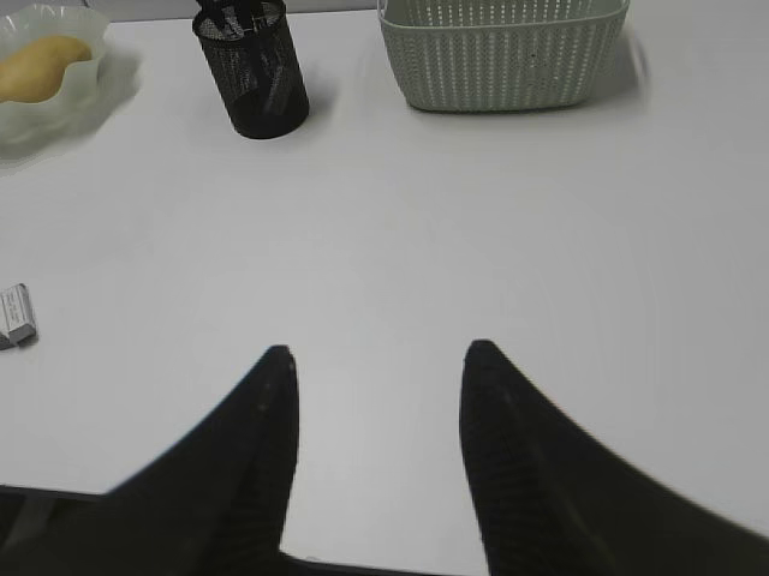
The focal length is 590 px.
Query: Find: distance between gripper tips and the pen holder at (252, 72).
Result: 42.1 centimetres.
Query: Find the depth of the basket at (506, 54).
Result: 45.7 centimetres.
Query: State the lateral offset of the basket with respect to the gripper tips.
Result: 10.4 centimetres right.
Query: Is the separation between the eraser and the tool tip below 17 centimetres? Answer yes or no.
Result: No.
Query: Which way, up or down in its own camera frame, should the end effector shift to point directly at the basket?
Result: Up.
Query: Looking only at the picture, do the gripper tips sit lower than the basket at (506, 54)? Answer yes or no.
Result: Yes.
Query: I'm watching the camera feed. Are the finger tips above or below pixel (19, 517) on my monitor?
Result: Above.
